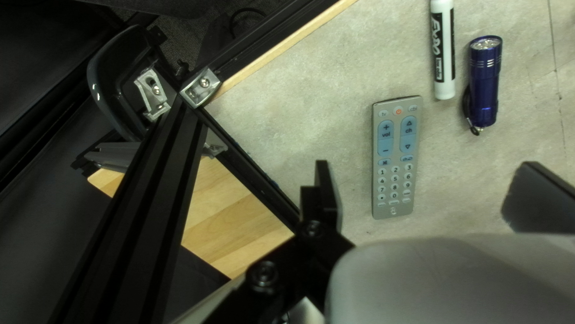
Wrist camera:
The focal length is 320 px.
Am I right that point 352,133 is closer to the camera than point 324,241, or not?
no
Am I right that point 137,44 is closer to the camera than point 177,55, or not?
yes
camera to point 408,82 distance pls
31.1 cm
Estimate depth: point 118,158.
30.4 cm
